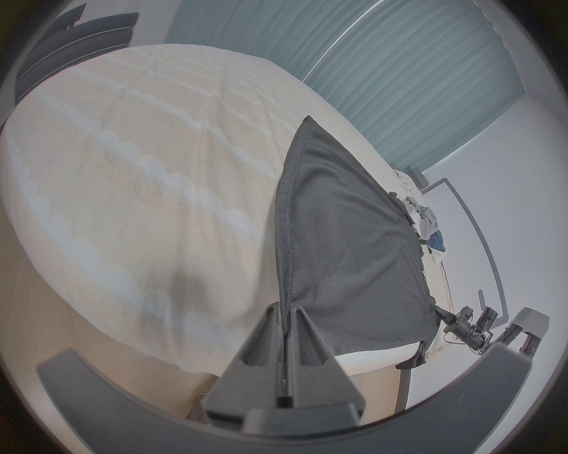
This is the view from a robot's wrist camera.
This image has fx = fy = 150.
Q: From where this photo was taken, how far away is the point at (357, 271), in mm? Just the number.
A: 165
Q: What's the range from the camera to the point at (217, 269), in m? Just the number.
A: 0.091
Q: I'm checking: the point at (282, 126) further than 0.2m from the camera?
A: yes
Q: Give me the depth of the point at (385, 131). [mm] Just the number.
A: 1276
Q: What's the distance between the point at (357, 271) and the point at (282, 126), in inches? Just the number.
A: 10.1
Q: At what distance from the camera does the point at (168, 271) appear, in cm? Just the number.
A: 7.3
